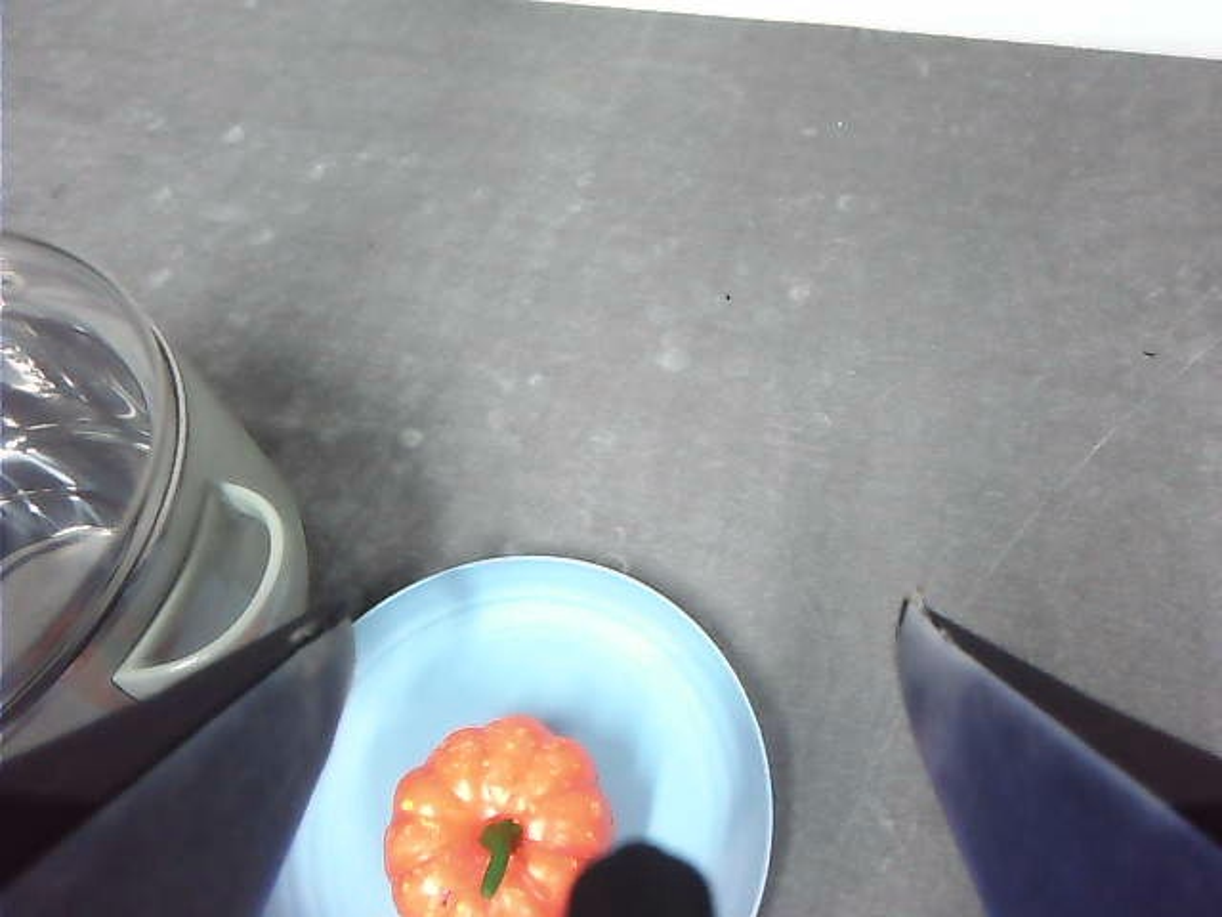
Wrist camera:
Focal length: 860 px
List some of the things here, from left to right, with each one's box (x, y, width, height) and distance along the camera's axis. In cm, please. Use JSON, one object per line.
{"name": "metal pot with handle", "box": [0, 235, 351, 661], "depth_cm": 26.7}
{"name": "light blue plate", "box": [267, 558, 506, 359], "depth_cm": 37.1}
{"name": "orange toy pumpkin", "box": [384, 716, 229, 201], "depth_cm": 28.9}

